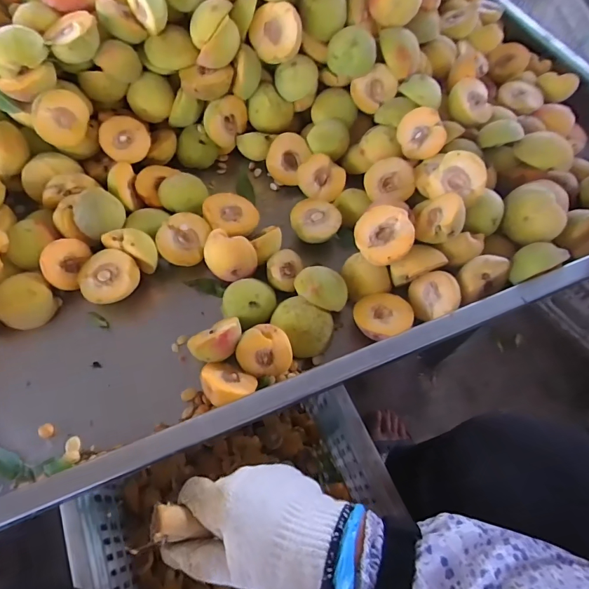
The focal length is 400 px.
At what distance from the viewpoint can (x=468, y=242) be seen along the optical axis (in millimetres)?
438

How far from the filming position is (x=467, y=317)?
0.400m

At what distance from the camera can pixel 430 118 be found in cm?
47.9

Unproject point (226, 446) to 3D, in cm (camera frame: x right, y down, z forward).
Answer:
(-11.2, 25.0, 66.3)

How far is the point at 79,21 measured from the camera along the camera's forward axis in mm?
439

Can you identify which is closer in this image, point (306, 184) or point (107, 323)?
point (107, 323)

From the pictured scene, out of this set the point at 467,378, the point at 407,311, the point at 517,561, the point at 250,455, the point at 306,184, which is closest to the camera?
the point at 517,561

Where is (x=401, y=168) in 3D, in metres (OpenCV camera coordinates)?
(0.130, -0.153, 0.490)

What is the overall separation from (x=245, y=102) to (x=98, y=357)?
1.205 ft

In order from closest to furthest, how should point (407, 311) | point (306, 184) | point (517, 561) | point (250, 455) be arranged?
point (517, 561)
point (407, 311)
point (306, 184)
point (250, 455)

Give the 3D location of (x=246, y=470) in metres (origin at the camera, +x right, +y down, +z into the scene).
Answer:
(-0.038, 0.139, 0.320)

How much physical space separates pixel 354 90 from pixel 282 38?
11.4cm

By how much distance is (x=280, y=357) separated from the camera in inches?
15.46

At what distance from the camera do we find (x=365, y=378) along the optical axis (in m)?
0.893

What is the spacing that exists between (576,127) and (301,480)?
59.8cm

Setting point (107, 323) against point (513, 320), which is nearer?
point (107, 323)

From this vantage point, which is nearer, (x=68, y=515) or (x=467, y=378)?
(x=68, y=515)

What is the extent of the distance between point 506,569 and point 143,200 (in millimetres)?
493

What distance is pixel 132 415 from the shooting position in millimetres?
396

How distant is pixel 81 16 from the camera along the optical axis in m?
0.439

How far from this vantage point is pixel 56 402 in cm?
39.6

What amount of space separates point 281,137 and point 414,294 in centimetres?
26.5

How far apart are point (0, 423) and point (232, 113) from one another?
0.432 meters
